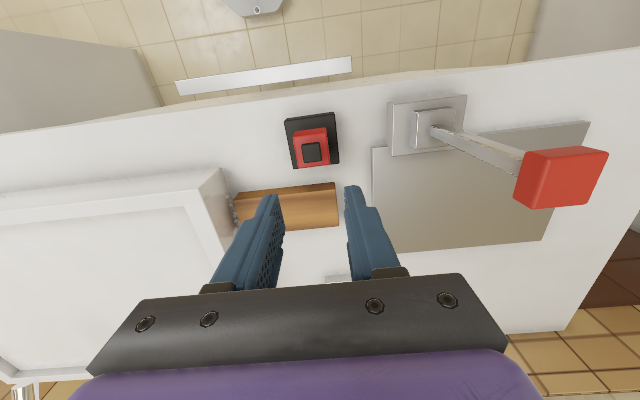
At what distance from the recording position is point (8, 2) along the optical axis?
3.032 ft

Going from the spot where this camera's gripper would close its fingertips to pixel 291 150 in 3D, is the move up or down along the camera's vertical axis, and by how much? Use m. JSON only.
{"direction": "up", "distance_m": 0.066}

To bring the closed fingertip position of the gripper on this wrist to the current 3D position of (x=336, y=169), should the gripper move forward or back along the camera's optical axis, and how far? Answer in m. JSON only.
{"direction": "forward", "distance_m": 0.159}

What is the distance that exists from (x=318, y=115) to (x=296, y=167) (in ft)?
0.222

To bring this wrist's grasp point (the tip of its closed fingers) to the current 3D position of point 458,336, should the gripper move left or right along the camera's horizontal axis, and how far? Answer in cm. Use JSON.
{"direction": "right", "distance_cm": 3.4}

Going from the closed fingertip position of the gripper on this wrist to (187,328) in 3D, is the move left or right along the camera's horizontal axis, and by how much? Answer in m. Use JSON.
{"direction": "left", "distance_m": 0.030}

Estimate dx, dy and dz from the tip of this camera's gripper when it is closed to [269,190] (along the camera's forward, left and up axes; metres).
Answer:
(0.167, 0.066, 0.019)

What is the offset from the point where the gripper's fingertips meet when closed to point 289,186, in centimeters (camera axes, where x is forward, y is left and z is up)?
(17.1, 3.9, 2.5)

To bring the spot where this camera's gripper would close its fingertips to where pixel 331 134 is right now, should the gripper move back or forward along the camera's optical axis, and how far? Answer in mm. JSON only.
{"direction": "forward", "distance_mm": 115}

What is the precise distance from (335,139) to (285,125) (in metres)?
0.060

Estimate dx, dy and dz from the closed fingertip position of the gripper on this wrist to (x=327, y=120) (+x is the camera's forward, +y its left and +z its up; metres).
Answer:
(0.107, -0.013, 0.096)

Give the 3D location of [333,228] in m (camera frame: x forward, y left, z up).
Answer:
(0.359, -0.021, -0.045)

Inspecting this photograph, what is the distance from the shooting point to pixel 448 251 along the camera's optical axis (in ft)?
1.248

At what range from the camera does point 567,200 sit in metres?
0.115

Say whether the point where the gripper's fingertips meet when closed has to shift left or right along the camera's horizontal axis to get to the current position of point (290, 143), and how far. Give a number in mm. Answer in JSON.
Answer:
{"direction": "left", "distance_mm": 31}

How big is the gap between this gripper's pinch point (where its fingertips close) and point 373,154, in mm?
167

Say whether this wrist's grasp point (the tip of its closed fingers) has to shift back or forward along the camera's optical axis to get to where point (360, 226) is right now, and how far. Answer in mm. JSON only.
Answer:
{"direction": "back", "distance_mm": 49}

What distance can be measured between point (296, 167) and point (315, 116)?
2.58 inches

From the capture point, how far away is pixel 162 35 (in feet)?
3.198

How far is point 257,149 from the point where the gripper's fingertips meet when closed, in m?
0.180
